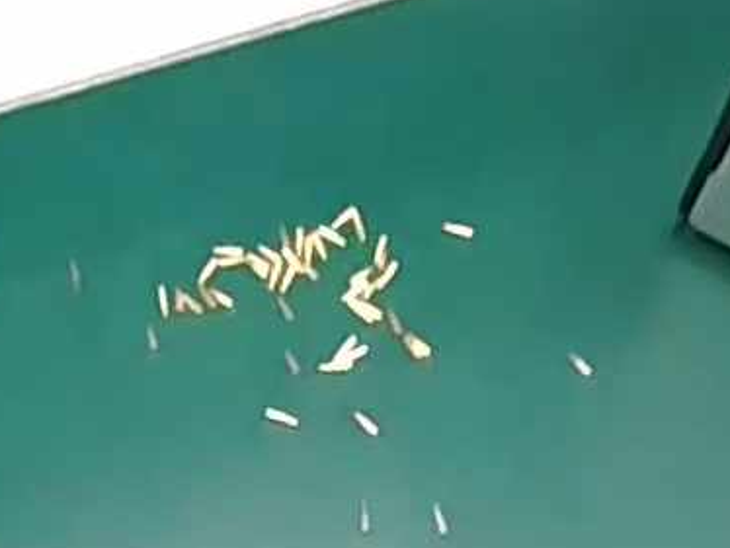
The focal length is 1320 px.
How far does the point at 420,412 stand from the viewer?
249mm

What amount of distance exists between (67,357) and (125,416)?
1.7 cm

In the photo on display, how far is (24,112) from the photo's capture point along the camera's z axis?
0.282 metres

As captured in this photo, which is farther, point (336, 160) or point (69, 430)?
point (336, 160)

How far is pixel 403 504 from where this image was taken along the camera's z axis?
0.239 metres

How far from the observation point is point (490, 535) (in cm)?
23.7

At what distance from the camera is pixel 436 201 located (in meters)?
0.275

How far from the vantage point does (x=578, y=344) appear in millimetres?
258

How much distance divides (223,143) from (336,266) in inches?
1.50

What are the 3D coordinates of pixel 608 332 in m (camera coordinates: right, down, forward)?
(0.046, 0.011, 0.259)

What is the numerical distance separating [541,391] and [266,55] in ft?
0.322

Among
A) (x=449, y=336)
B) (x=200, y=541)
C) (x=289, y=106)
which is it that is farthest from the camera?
(x=289, y=106)

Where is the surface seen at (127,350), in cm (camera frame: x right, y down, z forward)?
(-4.5, 1.5, 25.0)

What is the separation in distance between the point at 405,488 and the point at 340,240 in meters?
0.054

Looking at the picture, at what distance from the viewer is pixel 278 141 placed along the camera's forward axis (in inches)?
11.05

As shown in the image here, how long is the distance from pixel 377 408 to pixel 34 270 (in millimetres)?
75

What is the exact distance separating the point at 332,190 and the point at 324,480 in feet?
0.214

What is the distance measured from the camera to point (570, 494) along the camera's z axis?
0.241 m

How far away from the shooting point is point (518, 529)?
0.238 metres

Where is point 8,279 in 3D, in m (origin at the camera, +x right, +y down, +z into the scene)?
(-0.072, 0.001, 0.259)

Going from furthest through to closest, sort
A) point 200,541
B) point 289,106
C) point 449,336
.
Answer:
point 289,106
point 449,336
point 200,541

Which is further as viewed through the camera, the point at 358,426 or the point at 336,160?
the point at 336,160
